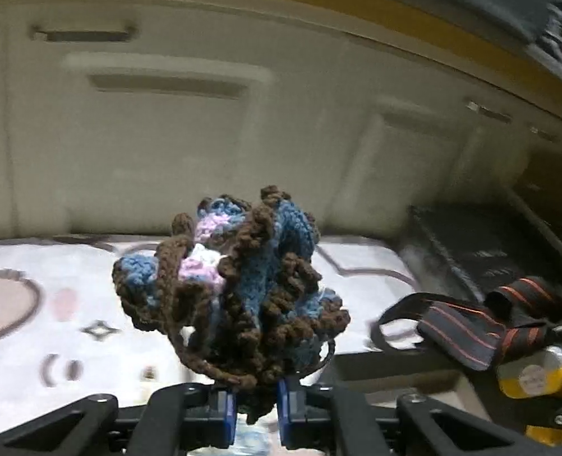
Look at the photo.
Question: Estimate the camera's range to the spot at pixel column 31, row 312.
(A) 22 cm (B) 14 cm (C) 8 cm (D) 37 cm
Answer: D

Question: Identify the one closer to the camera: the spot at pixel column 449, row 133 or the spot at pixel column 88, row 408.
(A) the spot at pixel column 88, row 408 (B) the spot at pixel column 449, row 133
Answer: A

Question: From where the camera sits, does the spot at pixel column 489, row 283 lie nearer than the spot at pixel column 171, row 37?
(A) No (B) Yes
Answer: A

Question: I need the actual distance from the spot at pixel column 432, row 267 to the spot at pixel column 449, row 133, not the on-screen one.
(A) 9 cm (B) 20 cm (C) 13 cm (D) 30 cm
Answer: B

